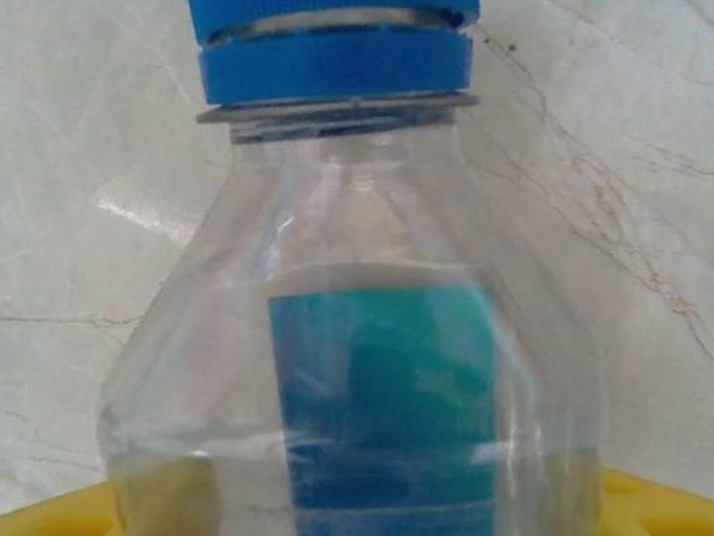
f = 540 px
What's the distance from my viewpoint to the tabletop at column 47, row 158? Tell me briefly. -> Around 0.104 m.
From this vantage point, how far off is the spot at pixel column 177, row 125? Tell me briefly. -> Roughly 0.097 m from the viewpoint.
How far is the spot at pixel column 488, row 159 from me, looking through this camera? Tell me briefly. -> I'd say 0.090 m.
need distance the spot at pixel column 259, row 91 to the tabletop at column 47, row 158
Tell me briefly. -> Roughly 0.061 m in a straight line.
